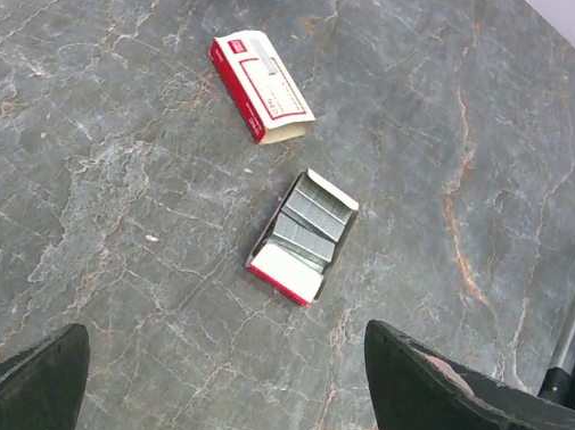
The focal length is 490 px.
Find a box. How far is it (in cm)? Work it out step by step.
Pixel: (278, 115)
Edges: (233, 33), (289, 138)
Size in the image = sqrt((289 - 233)^2 + (138 - 33)^2) = 119 px
Real size ≈ 7.1 cm
Depth = focal length * real size / size in the image = 490 * 7.1 / 119 = 29.2 cm
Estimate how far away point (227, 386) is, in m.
0.229
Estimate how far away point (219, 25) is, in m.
0.315
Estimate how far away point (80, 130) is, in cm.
25.2
